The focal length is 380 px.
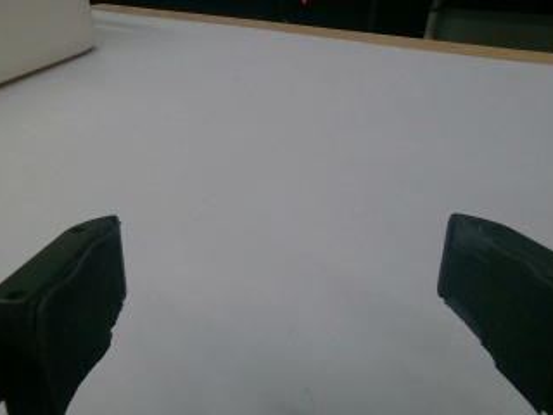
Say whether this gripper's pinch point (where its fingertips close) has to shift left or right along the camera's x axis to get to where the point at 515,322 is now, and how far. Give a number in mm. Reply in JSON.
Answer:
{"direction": "right", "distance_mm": 46}

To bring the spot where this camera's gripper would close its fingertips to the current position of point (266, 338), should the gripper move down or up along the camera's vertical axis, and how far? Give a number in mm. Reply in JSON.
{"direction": "down", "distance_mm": 46}

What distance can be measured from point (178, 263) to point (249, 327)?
0.164 ft

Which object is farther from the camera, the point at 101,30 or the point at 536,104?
the point at 101,30

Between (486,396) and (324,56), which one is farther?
(324,56)

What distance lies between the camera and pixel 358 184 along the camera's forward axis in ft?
0.74

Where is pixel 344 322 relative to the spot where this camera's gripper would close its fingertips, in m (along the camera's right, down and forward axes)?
(0.027, 0.041, 0.045)

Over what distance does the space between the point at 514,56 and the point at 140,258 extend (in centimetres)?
43.1

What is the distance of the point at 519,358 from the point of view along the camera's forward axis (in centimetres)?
7.6

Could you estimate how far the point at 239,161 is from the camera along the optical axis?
0.808 ft

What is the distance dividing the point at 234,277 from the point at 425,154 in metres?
0.15

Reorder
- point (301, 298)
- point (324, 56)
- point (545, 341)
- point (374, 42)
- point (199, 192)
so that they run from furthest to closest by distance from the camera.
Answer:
1. point (374, 42)
2. point (324, 56)
3. point (199, 192)
4. point (301, 298)
5. point (545, 341)

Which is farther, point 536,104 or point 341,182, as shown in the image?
point 536,104

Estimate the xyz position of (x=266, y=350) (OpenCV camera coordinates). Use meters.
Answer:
(-0.004, 0.056, 0.148)

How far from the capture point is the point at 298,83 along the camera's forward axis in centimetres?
33.7

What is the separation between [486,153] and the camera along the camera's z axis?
0.25m

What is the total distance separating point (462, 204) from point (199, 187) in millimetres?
149

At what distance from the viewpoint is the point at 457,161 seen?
0.24 m

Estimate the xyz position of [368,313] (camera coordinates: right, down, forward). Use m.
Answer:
(0.038, 0.045, 0.161)

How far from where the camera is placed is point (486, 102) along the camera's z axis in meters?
0.30

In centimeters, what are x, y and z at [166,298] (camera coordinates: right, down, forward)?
(-4.9, 4.1, 16.6)

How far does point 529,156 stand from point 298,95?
17.0cm

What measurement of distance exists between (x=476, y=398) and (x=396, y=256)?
6.6 cm

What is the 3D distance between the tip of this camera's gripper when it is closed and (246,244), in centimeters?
8.0

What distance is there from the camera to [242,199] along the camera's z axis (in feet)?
0.71

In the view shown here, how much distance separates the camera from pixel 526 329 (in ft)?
0.24

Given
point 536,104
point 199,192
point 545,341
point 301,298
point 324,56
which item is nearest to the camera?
point 545,341
